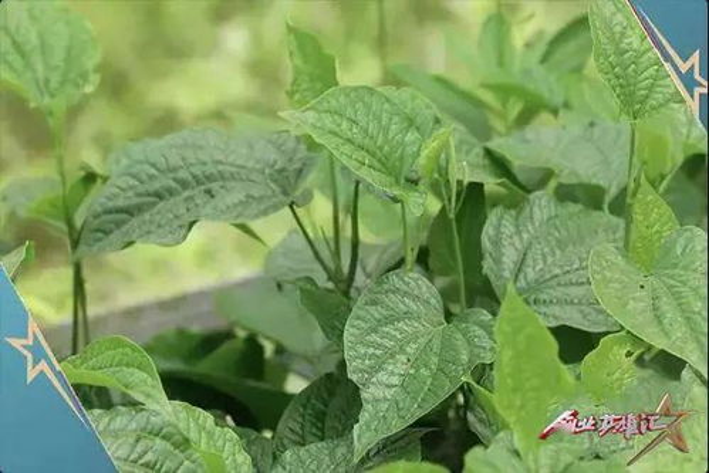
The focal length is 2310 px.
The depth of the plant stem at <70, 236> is 113.0 cm.
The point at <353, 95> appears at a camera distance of 97.2 cm.
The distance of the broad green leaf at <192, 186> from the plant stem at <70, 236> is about 8.1 cm.
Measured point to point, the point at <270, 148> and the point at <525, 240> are 14.2 cm apart.
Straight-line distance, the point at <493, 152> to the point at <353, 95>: 17.5 cm.
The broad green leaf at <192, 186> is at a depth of 108.4 cm.
